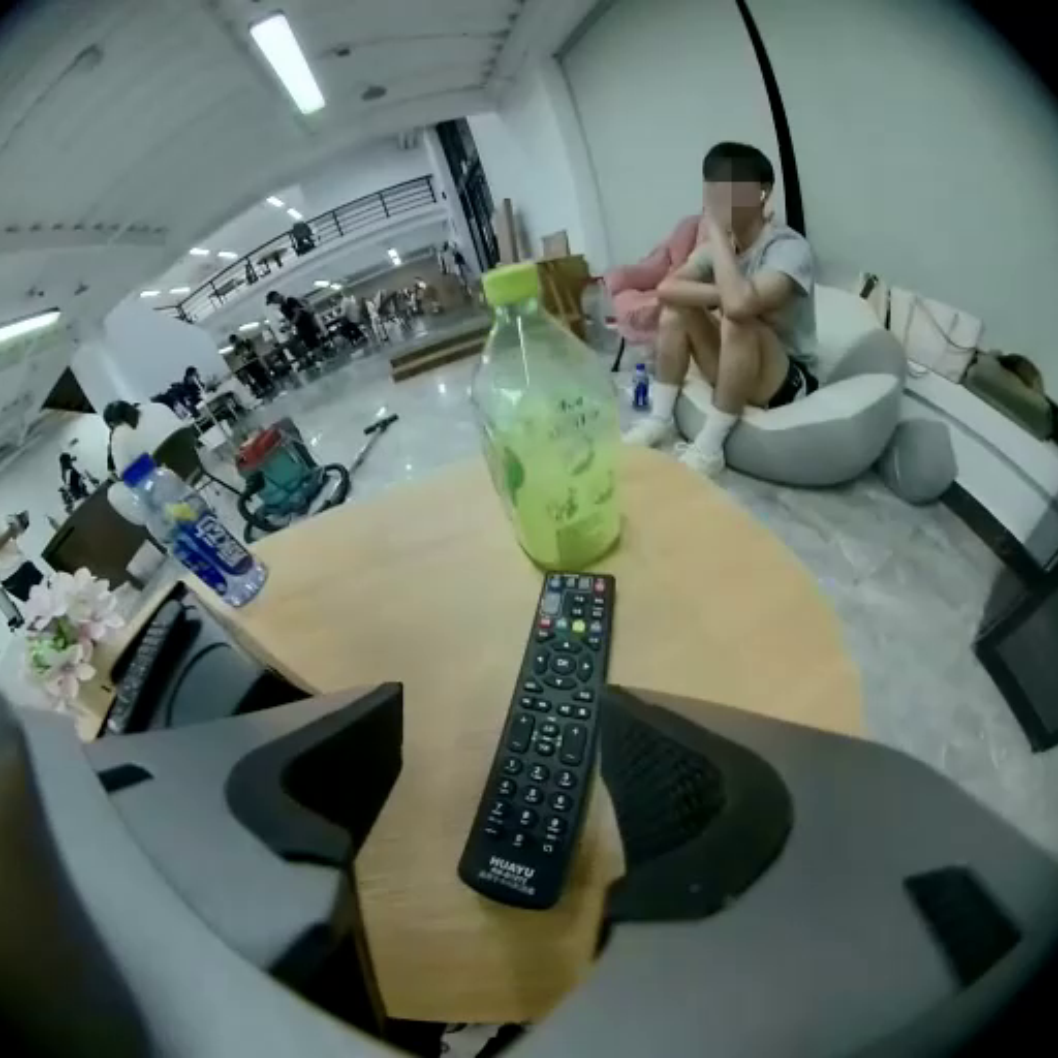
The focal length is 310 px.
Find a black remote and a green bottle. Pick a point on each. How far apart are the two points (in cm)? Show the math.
Black remote: pixel (550, 734), depth ≈ 14.3 cm
Green bottle: pixel (546, 443), depth ≈ 16.5 cm
Difference in the image plane ≈ 15.2 cm
Depth difference = 16.5 − 14.3 = 2.2 cm
Straight-line distance = √(difference in the image plane² + depth difference²) = √(15.2² + 2.2²) = 15.4 cm
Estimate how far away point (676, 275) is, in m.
0.697
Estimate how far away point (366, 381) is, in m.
3.294
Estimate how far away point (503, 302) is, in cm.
14.3
